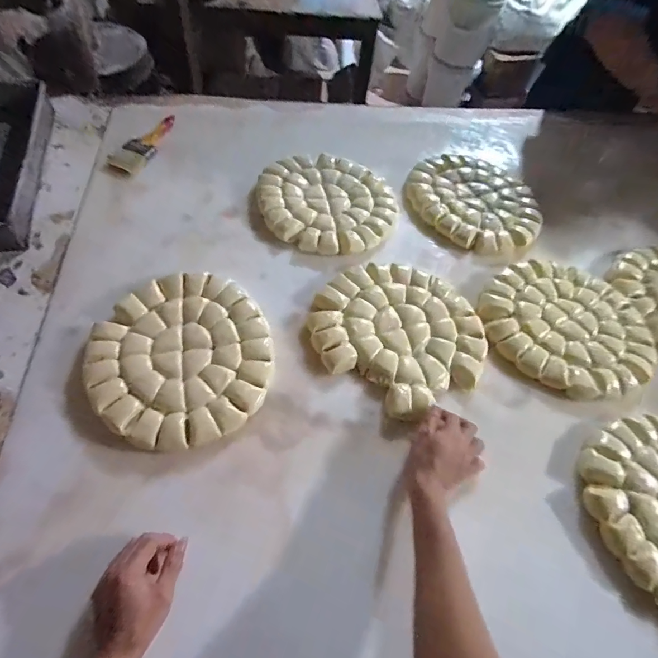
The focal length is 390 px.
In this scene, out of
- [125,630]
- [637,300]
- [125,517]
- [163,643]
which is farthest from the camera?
[637,300]

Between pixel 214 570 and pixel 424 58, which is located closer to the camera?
pixel 214 570

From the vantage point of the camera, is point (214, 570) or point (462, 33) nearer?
point (214, 570)

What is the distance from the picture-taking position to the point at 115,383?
0.54 m

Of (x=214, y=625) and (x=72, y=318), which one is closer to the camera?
(x=214, y=625)

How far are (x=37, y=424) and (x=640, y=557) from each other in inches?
31.58

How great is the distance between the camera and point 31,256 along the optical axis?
26.08 inches

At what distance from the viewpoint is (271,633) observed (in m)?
0.44

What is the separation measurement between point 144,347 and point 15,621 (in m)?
0.34

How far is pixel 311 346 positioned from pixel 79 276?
41.3 centimetres

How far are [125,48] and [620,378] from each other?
129.2 centimetres

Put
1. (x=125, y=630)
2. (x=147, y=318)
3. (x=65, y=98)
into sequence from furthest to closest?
(x=65, y=98) > (x=147, y=318) > (x=125, y=630)

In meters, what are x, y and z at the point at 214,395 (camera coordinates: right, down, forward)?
(-0.164, 0.094, 0.553)

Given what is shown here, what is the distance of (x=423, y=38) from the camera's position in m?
2.34

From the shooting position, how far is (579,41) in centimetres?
109.9

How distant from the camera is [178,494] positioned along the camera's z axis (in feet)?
1.65

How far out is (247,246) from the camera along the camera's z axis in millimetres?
721

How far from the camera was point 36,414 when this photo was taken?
533 mm

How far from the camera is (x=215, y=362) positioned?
22.79 inches

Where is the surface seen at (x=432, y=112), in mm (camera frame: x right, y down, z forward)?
(279, -586, 1051)

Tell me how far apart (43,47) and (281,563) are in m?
1.15

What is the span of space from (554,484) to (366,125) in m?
0.80

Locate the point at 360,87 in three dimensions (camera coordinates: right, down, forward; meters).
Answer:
(0.141, -1.098, 1.769)
